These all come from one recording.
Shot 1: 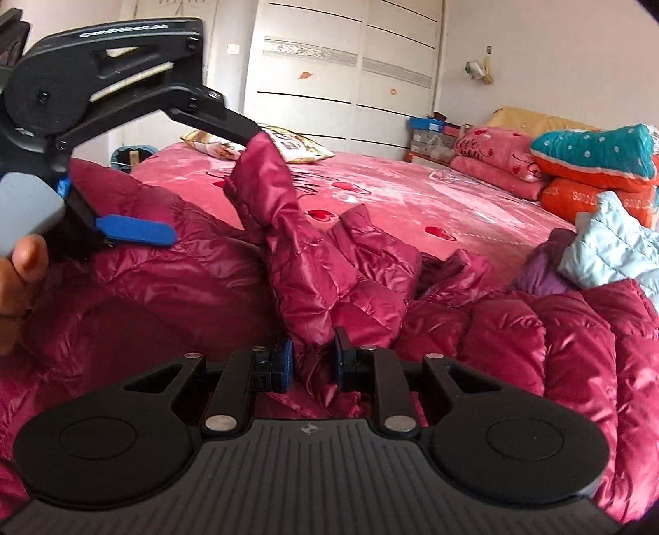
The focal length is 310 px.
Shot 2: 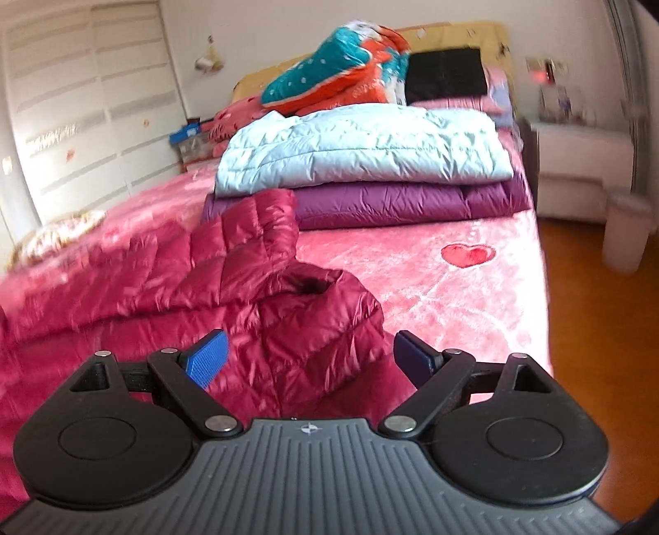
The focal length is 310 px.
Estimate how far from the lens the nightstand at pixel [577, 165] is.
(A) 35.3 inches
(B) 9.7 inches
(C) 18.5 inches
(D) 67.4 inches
(A)
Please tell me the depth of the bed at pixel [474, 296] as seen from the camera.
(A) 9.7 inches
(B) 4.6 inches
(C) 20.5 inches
(A)
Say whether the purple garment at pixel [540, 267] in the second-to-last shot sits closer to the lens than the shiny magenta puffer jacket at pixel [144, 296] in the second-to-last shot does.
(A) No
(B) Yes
(A)
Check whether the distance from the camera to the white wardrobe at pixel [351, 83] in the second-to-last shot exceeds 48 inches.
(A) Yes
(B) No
(A)
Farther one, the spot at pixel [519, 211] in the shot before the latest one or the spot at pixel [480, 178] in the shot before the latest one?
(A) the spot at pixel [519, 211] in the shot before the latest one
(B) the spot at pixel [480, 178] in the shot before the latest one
(B)
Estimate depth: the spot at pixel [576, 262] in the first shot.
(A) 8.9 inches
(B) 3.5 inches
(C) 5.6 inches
(A)
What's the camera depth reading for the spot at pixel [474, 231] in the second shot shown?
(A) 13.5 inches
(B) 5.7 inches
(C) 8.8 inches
(A)
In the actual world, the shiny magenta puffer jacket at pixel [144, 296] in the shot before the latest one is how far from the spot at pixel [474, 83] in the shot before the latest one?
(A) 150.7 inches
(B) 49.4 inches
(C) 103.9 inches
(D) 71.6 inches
(C)
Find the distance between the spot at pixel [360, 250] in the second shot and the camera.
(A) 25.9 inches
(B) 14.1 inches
(B)
